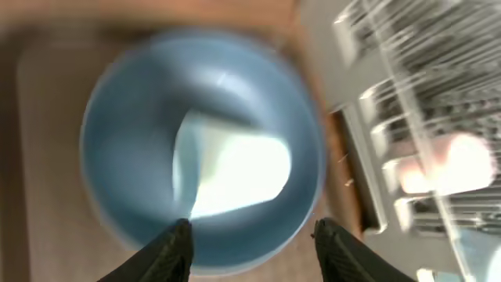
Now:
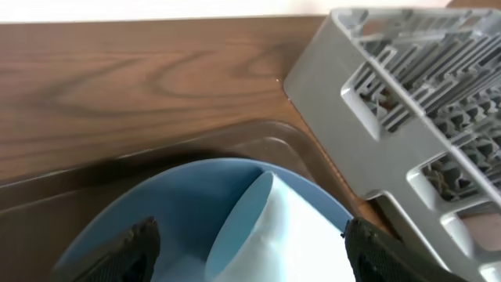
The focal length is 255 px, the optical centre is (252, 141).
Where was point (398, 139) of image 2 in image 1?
[365, 63]
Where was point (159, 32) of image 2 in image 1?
out of view
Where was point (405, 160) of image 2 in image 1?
[364, 82]
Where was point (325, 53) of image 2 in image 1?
out of view
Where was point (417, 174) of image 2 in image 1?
[370, 94]
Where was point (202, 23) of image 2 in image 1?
out of view
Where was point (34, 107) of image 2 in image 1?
out of view
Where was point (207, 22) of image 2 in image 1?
out of view
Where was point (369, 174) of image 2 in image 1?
[338, 90]
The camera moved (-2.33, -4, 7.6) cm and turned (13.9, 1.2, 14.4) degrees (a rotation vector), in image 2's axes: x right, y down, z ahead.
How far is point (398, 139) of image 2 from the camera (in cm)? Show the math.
Same point in image 1: (365, 63)
Lens distortion: small
Corrected for the turn = (365, 63) rotated by (-13.9, -1.2, -14.4) degrees = (339, 104)
Parallax in x = 339 - 398 = -59 px
Pixels from centre = 339 - 252 = 87 px
Depth = (focal length * move right - pixels from centre * move ahead) / parallax = (255 * (-2.33) - 87 * 7.6) / (-59) = (-594.15 - 661.2) / (-59) = -1255.35 / (-59) = 21.3 cm
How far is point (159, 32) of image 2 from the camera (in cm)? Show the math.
Same point in image 1: out of view, so can't triangulate
Estimated depth: about 30.3 cm
